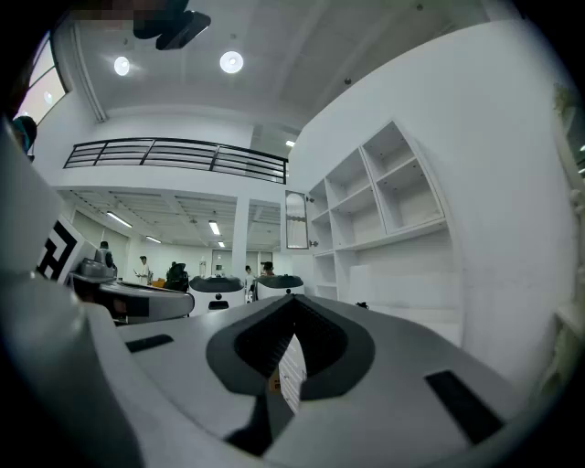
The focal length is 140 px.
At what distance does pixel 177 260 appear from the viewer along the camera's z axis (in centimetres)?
431.0

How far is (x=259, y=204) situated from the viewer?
2420mm

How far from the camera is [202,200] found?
257.5 centimetres

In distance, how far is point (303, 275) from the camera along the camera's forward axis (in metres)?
1.844

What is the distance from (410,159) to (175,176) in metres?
2.903

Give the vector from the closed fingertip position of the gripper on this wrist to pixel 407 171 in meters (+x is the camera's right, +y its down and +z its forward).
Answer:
(0.548, -0.350, 0.426)

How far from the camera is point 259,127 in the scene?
128.23 inches

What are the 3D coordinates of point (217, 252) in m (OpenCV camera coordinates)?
(-3.009, 0.780, 4.834)

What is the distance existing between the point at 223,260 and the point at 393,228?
524.4cm

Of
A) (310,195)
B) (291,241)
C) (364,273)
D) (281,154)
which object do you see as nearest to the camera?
(364,273)

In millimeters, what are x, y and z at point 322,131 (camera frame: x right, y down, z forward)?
(354, -1365, 1604)

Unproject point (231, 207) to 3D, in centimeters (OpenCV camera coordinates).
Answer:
(-146.9, -56.0, 297.2)

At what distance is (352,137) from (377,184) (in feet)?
2.639

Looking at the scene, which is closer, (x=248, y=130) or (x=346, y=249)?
(x=346, y=249)

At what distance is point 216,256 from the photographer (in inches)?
189.31

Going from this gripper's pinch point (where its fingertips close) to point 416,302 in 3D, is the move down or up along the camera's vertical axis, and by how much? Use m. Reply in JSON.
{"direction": "down", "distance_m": 0.339}

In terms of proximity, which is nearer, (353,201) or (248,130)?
(353,201)

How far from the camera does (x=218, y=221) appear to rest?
349.4cm

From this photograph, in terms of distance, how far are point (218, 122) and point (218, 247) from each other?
4065 mm

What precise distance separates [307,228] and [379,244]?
0.606 m

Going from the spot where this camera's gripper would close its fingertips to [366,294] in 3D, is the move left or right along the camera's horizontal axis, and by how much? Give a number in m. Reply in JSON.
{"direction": "right", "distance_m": 0.330}

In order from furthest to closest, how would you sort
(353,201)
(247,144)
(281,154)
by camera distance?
(281,154) → (247,144) → (353,201)

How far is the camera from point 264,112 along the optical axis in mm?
2825

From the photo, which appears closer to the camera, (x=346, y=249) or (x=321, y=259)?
(x=346, y=249)

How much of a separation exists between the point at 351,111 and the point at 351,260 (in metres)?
1.460

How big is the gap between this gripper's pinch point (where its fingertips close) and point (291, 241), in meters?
1.000

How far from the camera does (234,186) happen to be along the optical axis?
2.153m
